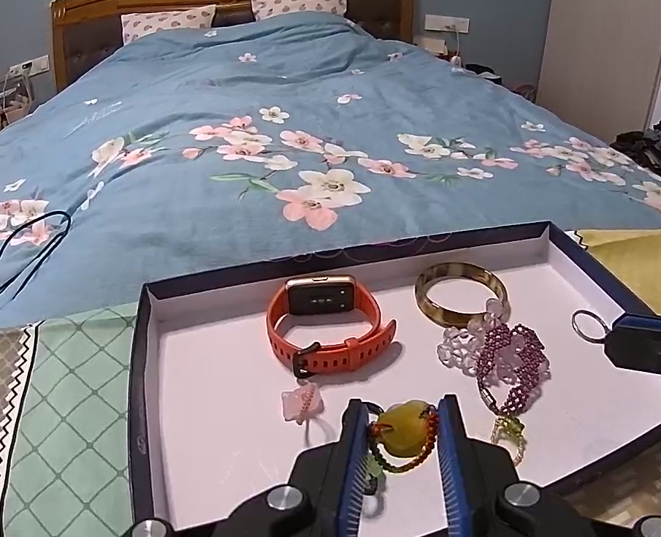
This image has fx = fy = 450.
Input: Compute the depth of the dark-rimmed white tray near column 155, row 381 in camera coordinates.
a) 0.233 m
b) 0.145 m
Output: a
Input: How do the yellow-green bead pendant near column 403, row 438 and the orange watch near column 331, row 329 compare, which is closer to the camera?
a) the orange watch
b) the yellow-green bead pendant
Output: b
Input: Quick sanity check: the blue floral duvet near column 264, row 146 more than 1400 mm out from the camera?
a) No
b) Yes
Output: a
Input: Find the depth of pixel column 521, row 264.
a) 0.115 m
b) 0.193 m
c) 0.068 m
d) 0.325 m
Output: d
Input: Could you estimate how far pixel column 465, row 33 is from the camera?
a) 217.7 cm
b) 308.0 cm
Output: a
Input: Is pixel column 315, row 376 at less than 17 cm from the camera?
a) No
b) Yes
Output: a
